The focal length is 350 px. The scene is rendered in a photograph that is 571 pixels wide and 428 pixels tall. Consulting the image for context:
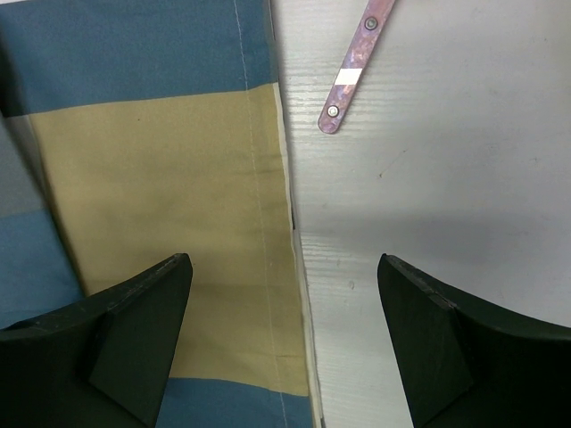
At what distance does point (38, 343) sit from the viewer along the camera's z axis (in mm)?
60

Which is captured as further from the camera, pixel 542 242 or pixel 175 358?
pixel 175 358

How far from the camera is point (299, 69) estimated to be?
0.19 m

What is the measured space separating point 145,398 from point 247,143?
14.2cm

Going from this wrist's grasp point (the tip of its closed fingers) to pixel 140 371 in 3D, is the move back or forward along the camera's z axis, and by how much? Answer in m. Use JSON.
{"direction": "back", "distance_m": 0.049}

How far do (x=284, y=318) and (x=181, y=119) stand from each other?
5.52 inches

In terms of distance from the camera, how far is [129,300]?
9.4 centimetres

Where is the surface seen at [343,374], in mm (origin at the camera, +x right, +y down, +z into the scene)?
(39, 104, 224)

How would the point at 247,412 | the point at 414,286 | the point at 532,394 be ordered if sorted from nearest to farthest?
the point at 532,394
the point at 414,286
the point at 247,412

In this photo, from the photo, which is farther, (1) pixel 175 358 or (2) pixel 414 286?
(1) pixel 175 358

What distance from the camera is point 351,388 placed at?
224 mm

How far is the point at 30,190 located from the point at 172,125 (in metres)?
0.13

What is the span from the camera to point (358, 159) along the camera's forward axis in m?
0.19

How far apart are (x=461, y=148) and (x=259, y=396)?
0.20 m

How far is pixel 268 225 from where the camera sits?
0.704 ft

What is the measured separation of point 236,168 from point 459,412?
165mm

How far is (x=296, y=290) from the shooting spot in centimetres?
21.9

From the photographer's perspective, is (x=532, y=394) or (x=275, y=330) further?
(x=275, y=330)

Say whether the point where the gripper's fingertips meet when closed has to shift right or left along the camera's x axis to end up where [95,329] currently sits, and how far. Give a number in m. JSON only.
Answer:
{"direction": "left", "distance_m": 0.042}

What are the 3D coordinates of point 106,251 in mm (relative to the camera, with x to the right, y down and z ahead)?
(-125, 28, 249)

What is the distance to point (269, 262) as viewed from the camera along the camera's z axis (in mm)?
220

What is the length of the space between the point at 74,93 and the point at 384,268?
22.2cm

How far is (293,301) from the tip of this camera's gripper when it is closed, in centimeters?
8.1

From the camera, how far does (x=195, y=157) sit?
0.710ft

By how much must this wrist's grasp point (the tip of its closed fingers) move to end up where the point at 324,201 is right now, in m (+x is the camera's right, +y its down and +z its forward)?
(0.024, -0.027, 0.055)

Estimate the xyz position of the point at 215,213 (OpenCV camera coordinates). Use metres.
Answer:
(-0.042, 0.001, 0.221)

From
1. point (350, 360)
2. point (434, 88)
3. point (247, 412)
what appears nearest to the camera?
point (434, 88)
